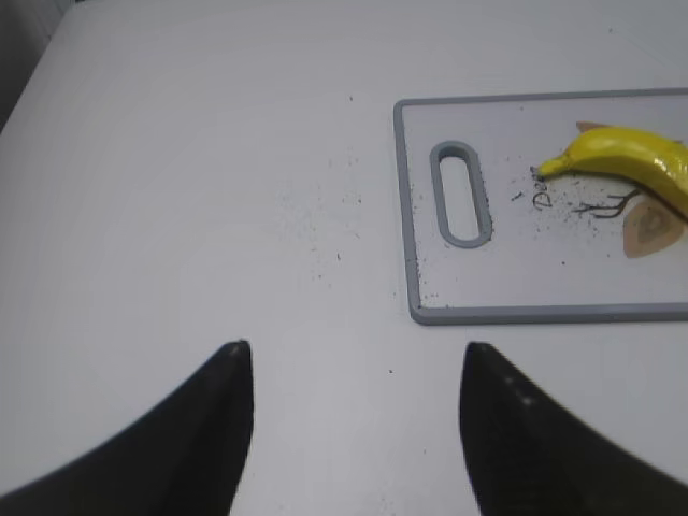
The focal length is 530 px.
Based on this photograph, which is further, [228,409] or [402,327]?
[402,327]

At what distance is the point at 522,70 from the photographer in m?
0.522

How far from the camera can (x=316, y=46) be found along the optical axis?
1.833 feet

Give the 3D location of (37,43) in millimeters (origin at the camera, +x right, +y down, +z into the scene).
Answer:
(-370, -237, 634)

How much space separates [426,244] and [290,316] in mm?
115

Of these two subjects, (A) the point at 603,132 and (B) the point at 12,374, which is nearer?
(B) the point at 12,374

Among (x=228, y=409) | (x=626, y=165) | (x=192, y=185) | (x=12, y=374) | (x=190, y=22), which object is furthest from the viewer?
(x=190, y=22)

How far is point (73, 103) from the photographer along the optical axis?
0.522 metres

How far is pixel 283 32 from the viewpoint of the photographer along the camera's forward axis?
0.575 m

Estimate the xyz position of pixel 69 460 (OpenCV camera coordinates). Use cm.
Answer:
(-17.0, 13.4, 32.6)

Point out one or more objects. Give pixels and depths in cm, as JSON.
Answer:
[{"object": "banana", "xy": [634, 161], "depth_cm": 40.8}]

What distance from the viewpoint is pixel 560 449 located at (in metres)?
0.076

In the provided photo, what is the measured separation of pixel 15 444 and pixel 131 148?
0.850 ft

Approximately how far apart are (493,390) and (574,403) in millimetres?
275

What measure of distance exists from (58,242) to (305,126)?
0.752 ft

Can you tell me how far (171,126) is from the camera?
1.634 ft

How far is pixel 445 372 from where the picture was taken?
34.9cm

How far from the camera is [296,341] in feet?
1.199
